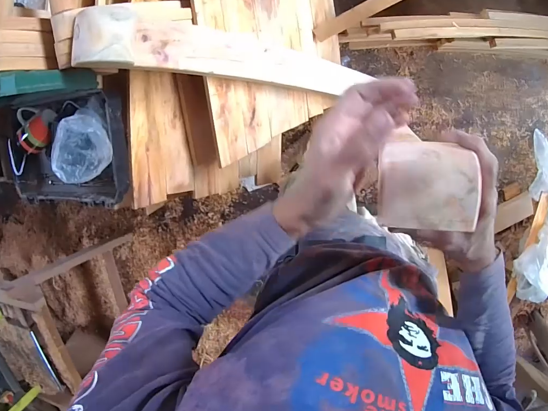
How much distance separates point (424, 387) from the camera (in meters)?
0.24

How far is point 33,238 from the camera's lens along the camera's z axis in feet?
5.85

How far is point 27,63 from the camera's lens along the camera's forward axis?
1.425ft

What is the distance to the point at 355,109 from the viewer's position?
271 millimetres

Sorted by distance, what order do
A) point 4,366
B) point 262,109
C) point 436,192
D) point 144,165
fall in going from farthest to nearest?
point 4,366 > point 262,109 > point 144,165 > point 436,192

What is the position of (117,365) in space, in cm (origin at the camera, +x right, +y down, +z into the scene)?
(-11.8, 12.7, 21.6)

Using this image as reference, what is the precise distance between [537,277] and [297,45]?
1267 mm

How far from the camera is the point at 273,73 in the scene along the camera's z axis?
759 mm

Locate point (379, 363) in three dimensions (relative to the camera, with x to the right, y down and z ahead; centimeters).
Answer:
(9.2, 13.2, 24.8)

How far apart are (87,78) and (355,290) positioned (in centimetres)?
62.3

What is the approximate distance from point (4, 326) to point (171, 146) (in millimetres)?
1243

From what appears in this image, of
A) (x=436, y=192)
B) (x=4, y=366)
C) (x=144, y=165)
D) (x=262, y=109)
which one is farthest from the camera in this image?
(x=4, y=366)

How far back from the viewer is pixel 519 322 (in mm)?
1393

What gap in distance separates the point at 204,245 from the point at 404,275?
26.0cm

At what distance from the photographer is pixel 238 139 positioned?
799 mm

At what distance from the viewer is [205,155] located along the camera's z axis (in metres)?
0.86

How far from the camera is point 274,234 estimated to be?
0.32 meters

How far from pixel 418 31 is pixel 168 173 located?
844mm

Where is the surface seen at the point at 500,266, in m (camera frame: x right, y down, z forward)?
(0.271, 0.071, 0.323)

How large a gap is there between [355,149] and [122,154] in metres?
0.58

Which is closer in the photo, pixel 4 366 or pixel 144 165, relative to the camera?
pixel 144 165

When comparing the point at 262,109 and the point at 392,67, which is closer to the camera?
the point at 262,109
